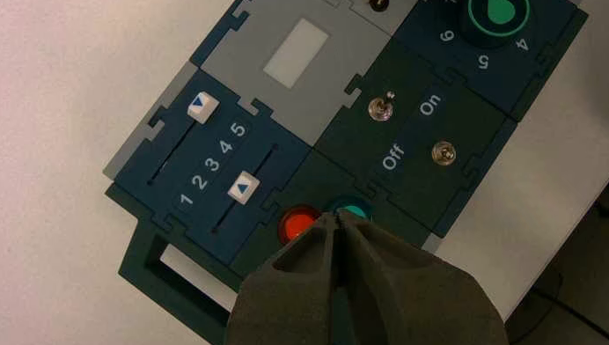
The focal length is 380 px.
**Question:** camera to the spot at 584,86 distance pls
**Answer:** I'd say 345 millimetres.

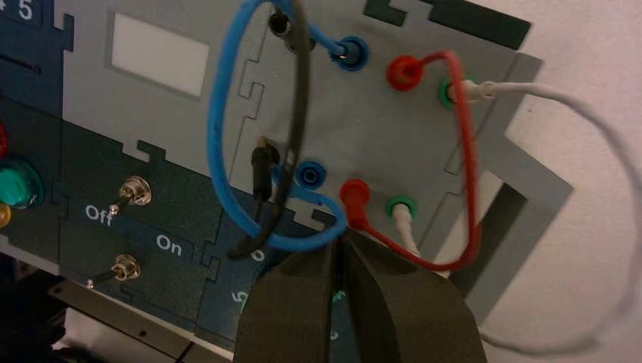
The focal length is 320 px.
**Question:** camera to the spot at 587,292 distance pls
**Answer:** I'd say 234 millimetres.

